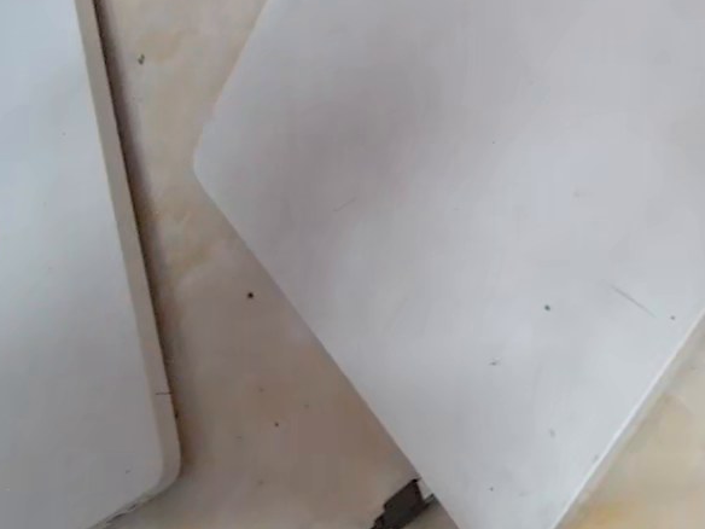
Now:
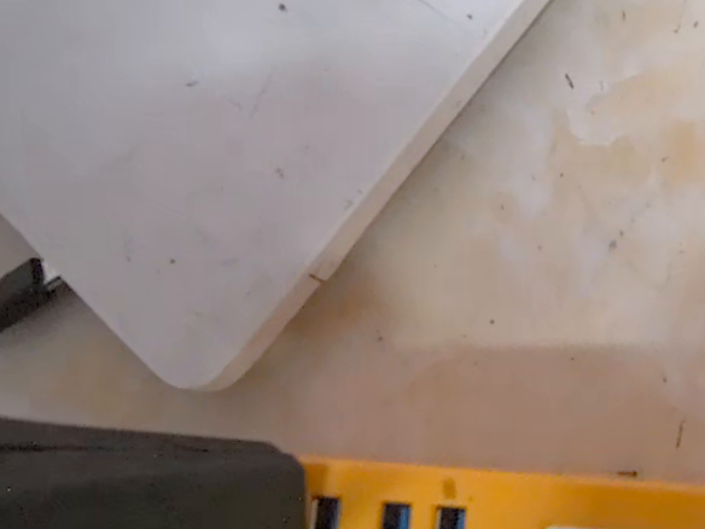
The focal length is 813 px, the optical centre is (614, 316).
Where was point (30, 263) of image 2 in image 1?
[412, 484]
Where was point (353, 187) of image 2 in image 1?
[598, 447]
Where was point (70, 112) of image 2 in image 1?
[427, 377]
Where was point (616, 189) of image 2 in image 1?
out of view
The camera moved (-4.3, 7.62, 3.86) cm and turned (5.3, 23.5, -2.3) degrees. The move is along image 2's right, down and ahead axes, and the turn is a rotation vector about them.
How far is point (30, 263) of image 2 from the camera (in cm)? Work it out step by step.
In image 1: (412, 484)
Lens distortion: small, but non-square pixels can throw off triangulation
Depth by eye: about 17.7 cm
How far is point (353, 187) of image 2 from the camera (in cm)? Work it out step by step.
In image 1: (598, 447)
Lens distortion: small, but non-square pixels can throw off triangulation
Depth by eye: about 16.3 cm
